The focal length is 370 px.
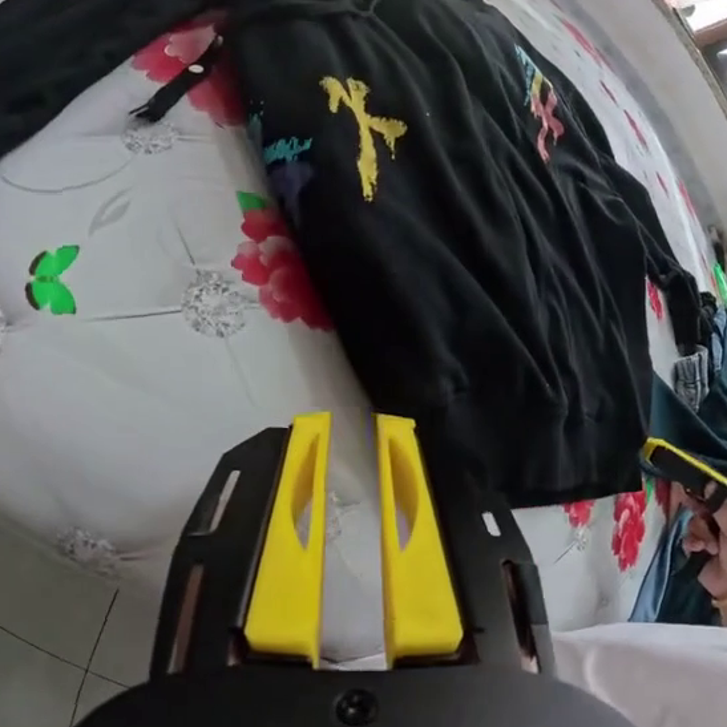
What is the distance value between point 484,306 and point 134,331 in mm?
219

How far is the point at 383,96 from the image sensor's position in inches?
10.46

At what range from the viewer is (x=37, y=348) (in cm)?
14.9

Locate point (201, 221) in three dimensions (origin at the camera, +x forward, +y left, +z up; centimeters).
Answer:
(20.7, 9.6, 8.8)

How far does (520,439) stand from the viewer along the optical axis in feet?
0.921

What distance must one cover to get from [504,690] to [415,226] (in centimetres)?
24.8

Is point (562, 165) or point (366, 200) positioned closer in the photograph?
point (366, 200)

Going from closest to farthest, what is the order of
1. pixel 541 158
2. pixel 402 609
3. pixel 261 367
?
pixel 402 609 < pixel 261 367 < pixel 541 158

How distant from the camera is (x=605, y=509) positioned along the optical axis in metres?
0.388

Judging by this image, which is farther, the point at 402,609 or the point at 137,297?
the point at 137,297

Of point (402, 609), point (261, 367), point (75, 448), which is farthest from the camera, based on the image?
point (261, 367)

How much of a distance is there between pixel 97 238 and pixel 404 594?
8.89 inches

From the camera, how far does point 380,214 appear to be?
226 mm

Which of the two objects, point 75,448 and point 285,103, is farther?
point 285,103

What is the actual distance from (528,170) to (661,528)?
62.4 cm

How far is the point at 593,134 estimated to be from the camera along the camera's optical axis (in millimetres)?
548

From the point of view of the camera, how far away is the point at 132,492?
0.160 meters

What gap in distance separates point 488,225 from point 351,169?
12.4 centimetres

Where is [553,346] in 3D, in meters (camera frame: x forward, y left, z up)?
(0.333, -0.181, 0.021)

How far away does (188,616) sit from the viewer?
5.6 cm

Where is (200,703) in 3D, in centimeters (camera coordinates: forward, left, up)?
(3.8, 2.5, -5.0)

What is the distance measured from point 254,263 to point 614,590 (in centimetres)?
57.9

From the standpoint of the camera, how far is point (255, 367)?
0.205m
